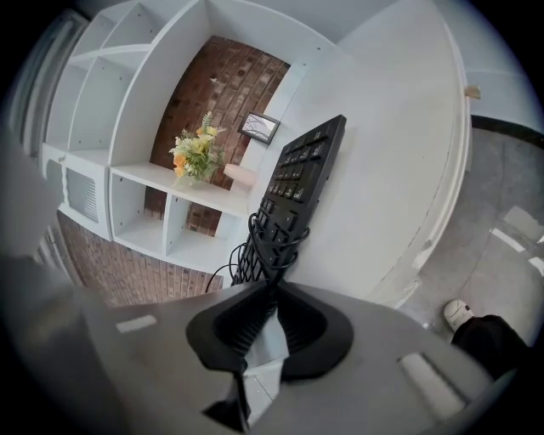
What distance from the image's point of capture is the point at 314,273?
0.359ft

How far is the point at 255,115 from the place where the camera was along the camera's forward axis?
44.0 cm

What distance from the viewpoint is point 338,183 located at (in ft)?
0.38

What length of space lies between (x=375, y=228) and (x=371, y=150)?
0.07 m

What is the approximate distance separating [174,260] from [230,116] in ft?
2.14

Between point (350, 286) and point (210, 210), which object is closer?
point (350, 286)

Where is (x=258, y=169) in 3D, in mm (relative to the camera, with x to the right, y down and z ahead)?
(-57, -194, 499)

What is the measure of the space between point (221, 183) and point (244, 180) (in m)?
0.22

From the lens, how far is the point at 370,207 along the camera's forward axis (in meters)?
0.08

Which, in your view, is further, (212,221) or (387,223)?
(212,221)

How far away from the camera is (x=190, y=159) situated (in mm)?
300

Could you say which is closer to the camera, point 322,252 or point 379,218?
point 379,218

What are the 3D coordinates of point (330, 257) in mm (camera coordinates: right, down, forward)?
(48, 34, 101)

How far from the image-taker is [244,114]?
0.50m

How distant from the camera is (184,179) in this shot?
1.174 ft

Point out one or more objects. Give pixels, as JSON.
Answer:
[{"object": "keyboard", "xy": [302, 183]}]

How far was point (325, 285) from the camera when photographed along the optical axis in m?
0.10

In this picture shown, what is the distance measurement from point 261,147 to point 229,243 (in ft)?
1.39
